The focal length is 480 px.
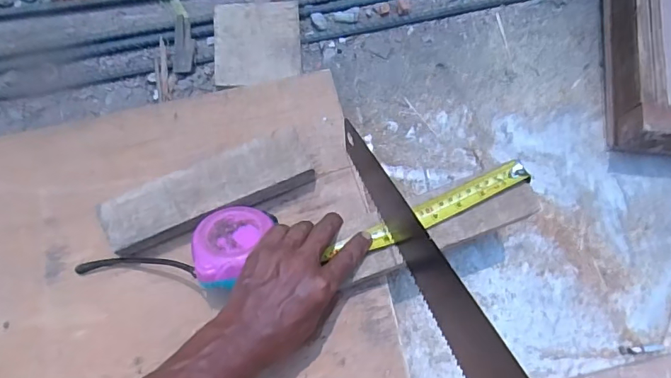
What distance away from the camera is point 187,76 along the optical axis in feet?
1.973

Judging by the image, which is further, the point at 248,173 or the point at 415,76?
the point at 415,76

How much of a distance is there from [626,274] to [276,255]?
41.0 centimetres

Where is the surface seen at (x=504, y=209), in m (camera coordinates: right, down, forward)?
(0.159, 0.020, 0.452)

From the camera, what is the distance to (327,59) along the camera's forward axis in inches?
24.01

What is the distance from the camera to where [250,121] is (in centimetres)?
51.8

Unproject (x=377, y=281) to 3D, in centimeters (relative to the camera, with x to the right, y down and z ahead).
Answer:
(4.1, 9.0, 46.9)

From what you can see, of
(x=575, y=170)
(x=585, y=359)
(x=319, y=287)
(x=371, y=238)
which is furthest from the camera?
(x=575, y=170)

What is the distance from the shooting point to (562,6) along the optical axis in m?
0.639

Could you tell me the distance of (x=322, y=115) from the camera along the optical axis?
519 millimetres

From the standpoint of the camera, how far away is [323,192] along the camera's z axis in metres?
0.494

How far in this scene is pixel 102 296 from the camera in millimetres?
466

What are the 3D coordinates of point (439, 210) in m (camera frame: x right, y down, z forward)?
(0.099, 0.020, 0.453)

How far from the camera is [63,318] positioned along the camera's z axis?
1.510 feet

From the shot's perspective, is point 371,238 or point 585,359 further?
point 585,359

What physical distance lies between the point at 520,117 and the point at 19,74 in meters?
0.637

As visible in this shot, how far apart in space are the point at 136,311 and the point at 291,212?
17.7 cm

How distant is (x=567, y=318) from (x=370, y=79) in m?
0.360

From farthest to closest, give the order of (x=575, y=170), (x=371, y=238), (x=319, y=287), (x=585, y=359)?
(x=575, y=170)
(x=585, y=359)
(x=371, y=238)
(x=319, y=287)

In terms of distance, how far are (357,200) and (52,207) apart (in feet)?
1.039

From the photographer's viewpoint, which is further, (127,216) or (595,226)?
(595,226)

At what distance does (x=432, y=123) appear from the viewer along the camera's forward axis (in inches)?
23.44

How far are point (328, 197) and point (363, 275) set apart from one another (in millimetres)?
93
